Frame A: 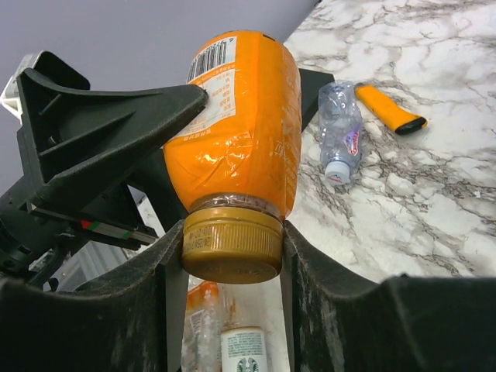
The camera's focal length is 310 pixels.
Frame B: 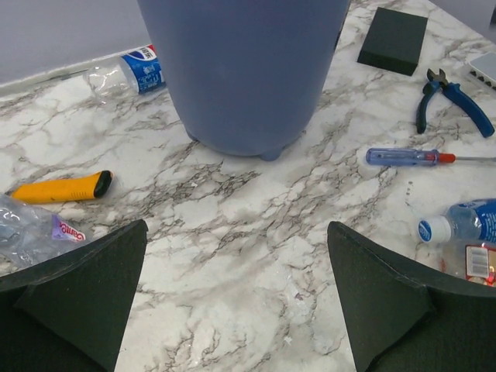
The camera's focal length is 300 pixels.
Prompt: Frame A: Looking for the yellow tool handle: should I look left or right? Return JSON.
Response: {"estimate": "right"}

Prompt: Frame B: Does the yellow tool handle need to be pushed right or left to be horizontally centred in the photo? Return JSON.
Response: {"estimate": "right"}

